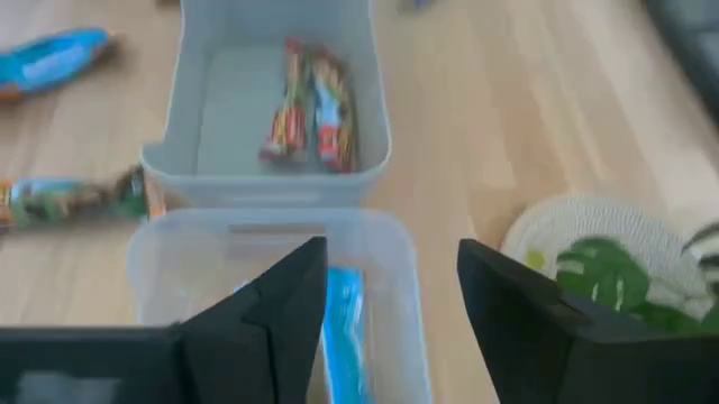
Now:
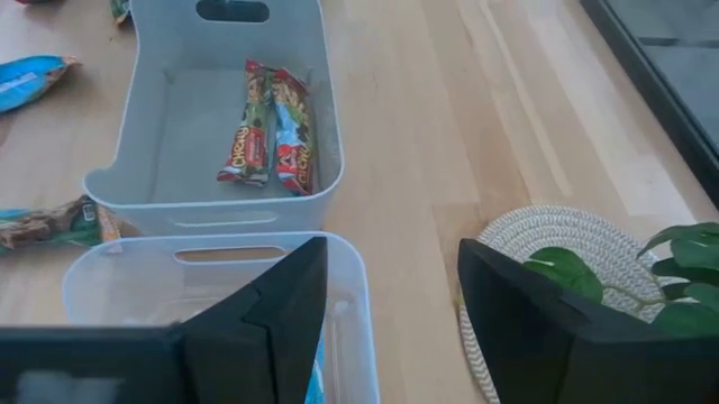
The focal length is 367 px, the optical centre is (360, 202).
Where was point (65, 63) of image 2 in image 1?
[111, 35]
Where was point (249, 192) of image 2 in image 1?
[292, 168]
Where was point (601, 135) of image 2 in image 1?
[645, 123]
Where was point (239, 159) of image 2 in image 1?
[280, 138]
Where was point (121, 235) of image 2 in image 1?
[167, 207]
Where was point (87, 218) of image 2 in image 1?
[135, 190]
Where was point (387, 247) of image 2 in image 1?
[423, 229]
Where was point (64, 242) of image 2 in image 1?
[114, 212]
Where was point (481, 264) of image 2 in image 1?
on the gripper
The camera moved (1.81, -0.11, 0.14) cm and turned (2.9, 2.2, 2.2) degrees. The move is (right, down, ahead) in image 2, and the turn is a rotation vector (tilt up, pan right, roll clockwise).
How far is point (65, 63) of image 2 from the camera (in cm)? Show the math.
In image 1: (111, 35)
Lens distortion: small
With the camera's turn undone = (111, 35) rotated by (-2.9, -2.2, -2.2) degrees = (89, 63)
Disparity in x = 89 - 65 = 24 px
Pixels from centre = 89 - 360 = -271 px
Depth = (focal length · move right - pixels from centre · move ahead) / disparity = (367 · 1.81 - (-271) · 0.14) / 24 = (664.27 - (-37.94)) / 24 = 702.21 / 24 = 29.3 cm
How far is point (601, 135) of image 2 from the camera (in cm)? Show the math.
In image 1: (645, 123)
Lens distortion: small
With the camera's turn undone = (645, 123) rotated by (-2.9, -2.2, -2.2) degrees = (618, 134)
Disparity in x = 618 - 601 = 17 px
Pixels from centre = 618 - 360 = 258 px
Depth = (focal length · move right - pixels from centre · move ahead) / disparity = (367 · 1.81 - 258 · 0.14) / 17 = (664.27 - 36.12) / 17 = 628.15 / 17 = 36.9 cm
